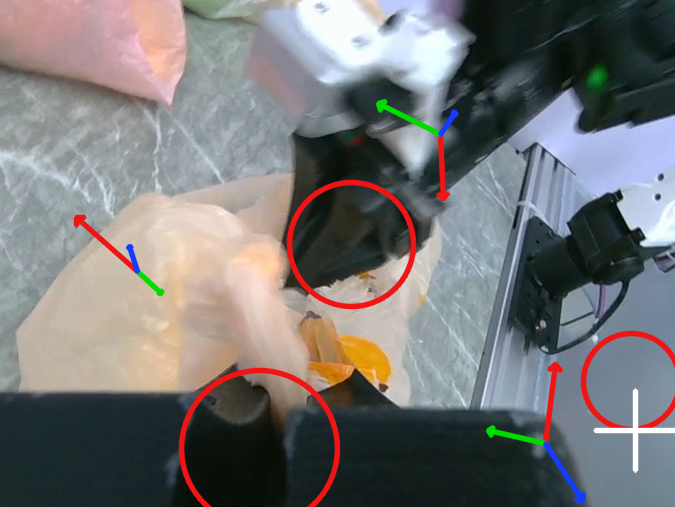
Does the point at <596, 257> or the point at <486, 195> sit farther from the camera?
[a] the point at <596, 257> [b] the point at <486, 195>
[b] the point at <486, 195>
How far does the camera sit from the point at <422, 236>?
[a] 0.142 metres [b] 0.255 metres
[b] 0.255 metres
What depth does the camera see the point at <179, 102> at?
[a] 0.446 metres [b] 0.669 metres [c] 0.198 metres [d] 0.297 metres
[a] 0.446 metres
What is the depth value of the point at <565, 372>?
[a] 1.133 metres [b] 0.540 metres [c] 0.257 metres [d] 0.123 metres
[b] 0.540 metres
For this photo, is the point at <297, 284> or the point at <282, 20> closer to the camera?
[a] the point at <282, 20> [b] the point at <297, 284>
[a] the point at <282, 20>
